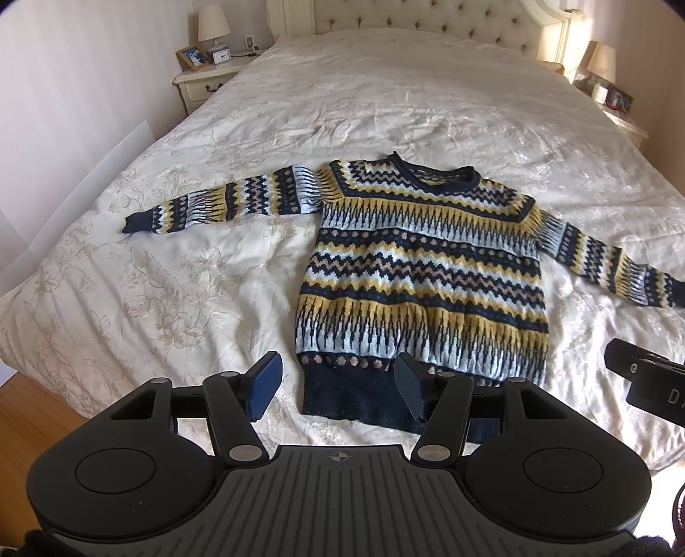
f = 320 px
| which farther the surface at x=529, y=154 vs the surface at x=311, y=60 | the surface at x=311, y=60 |
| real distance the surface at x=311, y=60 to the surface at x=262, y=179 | 37.9in |
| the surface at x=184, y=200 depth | 22.8in |
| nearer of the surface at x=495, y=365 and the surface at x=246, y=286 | the surface at x=495, y=365 |
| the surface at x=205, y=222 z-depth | 21.4in |
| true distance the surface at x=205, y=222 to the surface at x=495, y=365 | 21.1in |
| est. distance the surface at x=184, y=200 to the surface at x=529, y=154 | 33.6in |
